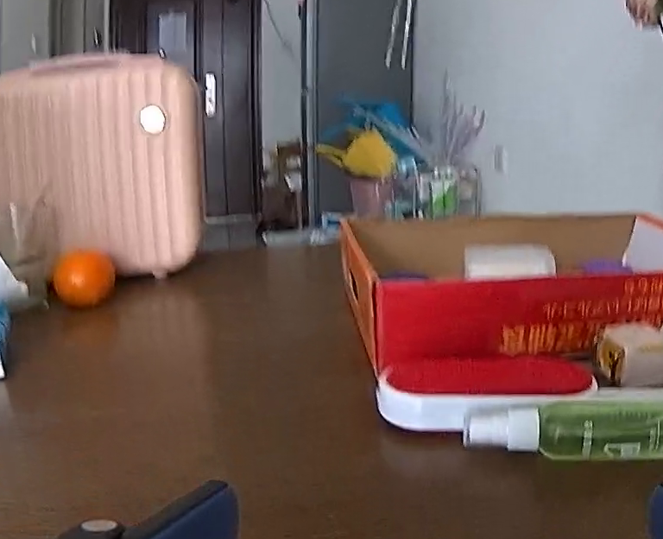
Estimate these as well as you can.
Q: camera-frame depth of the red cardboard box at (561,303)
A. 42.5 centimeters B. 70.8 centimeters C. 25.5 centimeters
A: A
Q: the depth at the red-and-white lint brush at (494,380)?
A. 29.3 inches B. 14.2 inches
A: B
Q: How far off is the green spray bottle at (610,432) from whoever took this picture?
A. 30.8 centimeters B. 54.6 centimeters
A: A
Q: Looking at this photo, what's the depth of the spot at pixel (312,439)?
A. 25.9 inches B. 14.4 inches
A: B
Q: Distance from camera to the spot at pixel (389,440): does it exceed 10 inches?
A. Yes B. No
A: A
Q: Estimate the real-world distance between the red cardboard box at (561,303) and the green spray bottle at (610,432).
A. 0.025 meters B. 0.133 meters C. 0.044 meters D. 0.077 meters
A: B
